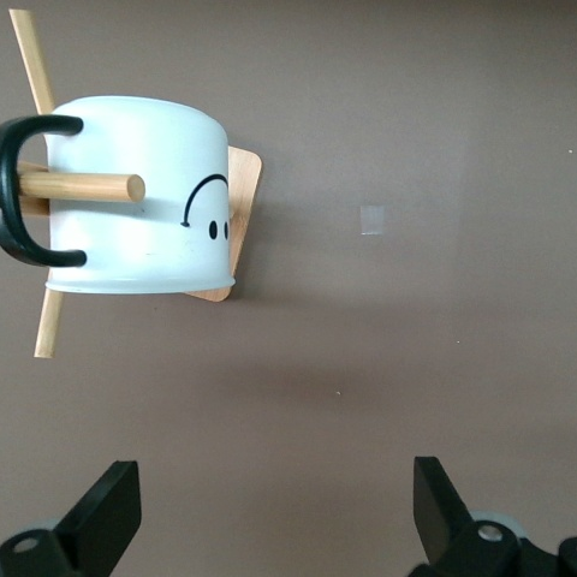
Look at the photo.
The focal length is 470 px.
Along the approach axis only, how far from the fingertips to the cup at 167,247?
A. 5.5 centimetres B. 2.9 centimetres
A.
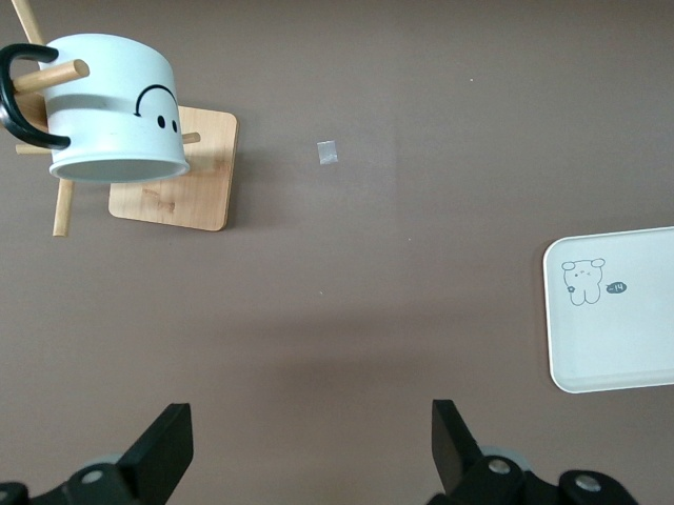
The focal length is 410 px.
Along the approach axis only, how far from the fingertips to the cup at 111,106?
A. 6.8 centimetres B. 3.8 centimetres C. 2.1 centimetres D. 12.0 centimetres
D.
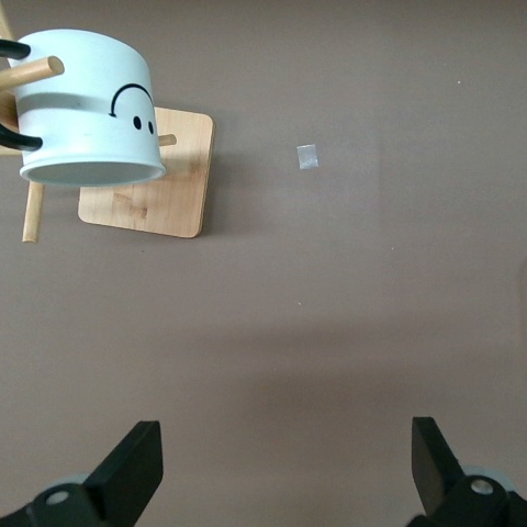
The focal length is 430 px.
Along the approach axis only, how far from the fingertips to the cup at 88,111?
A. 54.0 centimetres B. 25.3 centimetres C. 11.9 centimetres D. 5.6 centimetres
C.
